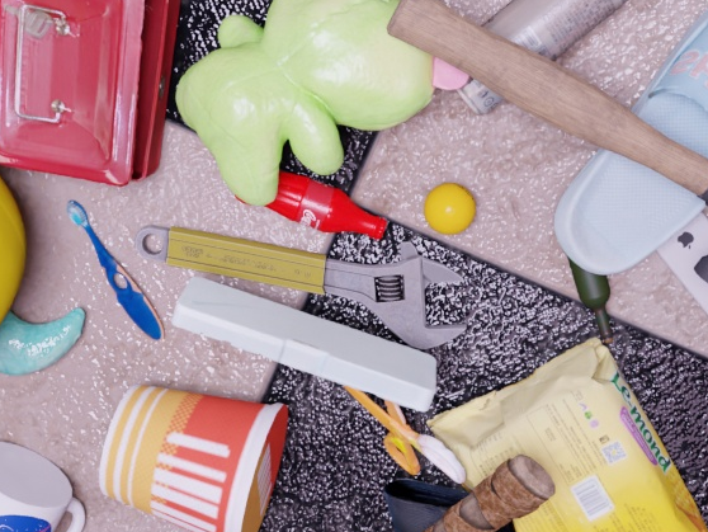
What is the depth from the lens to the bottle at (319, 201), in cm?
90.7
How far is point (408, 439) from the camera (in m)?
0.92
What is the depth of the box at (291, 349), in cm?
88.4
